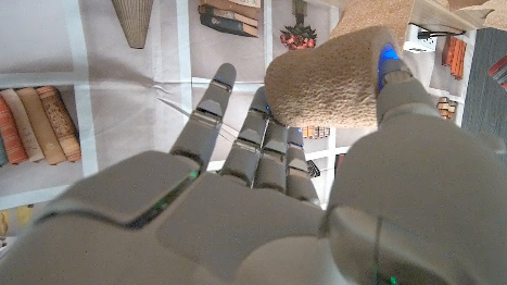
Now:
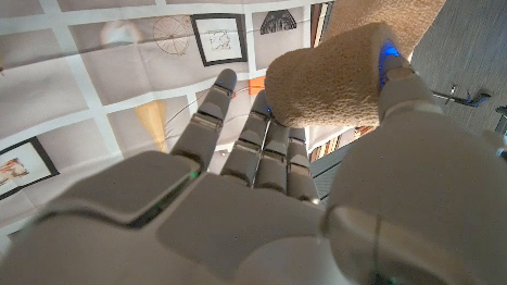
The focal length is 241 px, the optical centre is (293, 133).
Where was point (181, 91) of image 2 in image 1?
hidden
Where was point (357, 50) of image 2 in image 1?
moved
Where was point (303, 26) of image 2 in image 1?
[327, 174]
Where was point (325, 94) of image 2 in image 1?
moved
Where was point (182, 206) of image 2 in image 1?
on the gripper
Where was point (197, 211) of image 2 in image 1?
on the gripper
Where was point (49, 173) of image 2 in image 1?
out of view
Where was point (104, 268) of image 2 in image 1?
on the gripper
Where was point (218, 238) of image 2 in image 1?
on the gripper
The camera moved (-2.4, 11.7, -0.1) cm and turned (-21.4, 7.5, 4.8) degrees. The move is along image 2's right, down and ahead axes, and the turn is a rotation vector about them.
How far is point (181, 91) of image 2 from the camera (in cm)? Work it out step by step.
Same point in image 1: hidden, so can't triangulate
Depth by eye ~ 50.2 cm
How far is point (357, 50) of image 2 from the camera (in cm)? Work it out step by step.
Same point in image 1: it moved, so can't triangulate
Depth by eye ~ 11.3 cm
